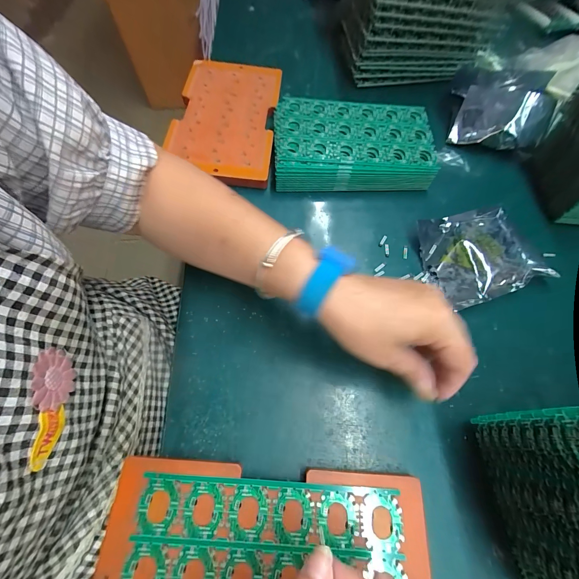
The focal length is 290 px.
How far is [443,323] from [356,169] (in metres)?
0.25

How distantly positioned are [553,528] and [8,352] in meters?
0.35

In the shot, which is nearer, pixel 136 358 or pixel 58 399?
pixel 58 399

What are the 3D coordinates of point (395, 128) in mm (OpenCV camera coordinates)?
(145, -218, 390)

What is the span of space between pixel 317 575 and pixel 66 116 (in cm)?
30.0

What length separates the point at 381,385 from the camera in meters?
0.27

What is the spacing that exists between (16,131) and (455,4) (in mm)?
551

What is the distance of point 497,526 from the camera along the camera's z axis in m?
0.23

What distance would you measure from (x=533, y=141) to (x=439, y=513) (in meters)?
0.46

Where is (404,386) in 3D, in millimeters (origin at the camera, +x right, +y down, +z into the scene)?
(110, 92, 274)

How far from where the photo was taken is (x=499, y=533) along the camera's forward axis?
8.99 inches

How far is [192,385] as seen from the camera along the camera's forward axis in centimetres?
27.0

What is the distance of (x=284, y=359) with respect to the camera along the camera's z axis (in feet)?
0.93

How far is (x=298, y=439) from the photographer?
25.6cm

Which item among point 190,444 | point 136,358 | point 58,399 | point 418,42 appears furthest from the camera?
point 418,42

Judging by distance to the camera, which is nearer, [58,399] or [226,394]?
[58,399]

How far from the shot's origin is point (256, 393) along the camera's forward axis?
0.27m

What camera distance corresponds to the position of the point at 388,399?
270mm

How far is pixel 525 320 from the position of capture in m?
0.31

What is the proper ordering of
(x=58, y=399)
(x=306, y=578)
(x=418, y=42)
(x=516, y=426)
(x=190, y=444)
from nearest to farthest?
(x=306, y=578), (x=58, y=399), (x=516, y=426), (x=190, y=444), (x=418, y=42)

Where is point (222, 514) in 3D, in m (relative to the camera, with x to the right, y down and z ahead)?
(-0.051, 0.171, 0.218)

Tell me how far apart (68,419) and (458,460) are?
311mm
